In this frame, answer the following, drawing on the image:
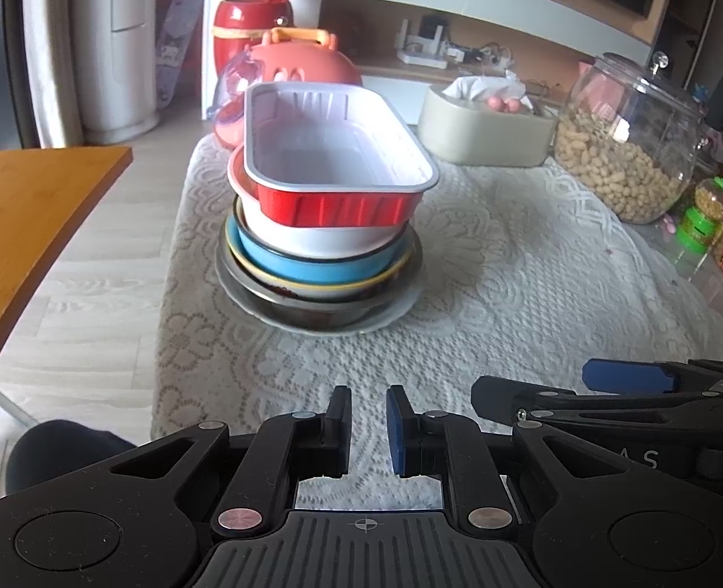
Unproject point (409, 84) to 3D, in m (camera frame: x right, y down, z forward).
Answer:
(0.203, -0.896, 1.658)

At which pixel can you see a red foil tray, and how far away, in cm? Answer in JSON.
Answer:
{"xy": [334, 157], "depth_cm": 32.2}

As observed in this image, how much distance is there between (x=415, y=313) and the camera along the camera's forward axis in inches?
15.43

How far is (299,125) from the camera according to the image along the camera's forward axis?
0.344 metres

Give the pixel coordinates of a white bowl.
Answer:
(306, 239)

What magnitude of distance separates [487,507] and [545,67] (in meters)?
2.462

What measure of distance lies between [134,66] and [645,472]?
1729mm

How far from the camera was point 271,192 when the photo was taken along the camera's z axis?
223mm

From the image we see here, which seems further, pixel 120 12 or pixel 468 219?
pixel 120 12

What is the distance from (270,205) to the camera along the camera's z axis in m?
0.231

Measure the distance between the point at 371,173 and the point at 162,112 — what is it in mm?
1731

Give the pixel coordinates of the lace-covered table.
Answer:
(504, 287)

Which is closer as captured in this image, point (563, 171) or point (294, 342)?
point (294, 342)

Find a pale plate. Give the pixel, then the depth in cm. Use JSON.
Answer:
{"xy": [397, 310], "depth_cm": 33.1}

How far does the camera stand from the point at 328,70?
0.503 m

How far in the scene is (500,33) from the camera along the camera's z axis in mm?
1798

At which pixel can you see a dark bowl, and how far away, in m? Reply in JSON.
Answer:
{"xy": [306, 310], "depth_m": 0.298}

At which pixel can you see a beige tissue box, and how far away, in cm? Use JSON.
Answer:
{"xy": [481, 128], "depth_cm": 59.5}

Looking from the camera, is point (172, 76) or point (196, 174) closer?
point (196, 174)

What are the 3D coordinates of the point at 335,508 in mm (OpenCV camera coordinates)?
(-17, 139, 251)

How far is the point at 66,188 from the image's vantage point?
0.276 meters

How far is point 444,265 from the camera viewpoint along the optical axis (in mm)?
449

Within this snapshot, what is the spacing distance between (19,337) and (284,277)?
837 mm
